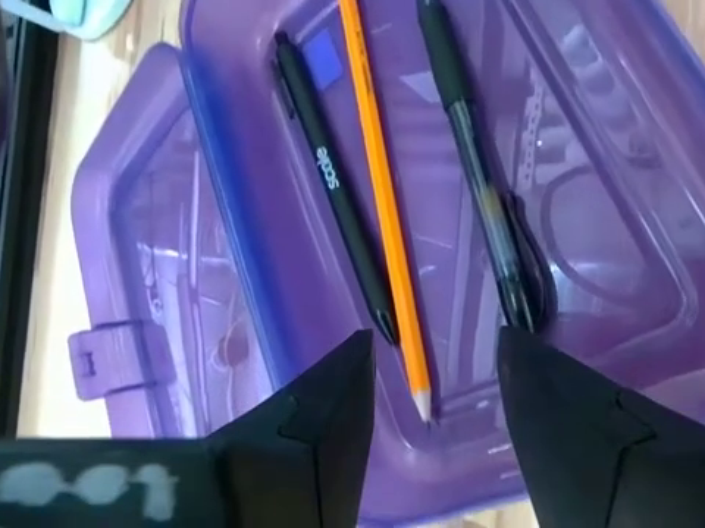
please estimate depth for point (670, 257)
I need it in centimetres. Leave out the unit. 12.4
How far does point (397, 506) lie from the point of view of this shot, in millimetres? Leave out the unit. 134
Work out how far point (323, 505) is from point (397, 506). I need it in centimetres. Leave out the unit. 8.5
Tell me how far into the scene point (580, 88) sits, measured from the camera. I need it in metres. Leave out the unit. 0.141
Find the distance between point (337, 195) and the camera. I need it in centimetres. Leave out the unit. 18.4
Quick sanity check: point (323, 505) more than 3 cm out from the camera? yep
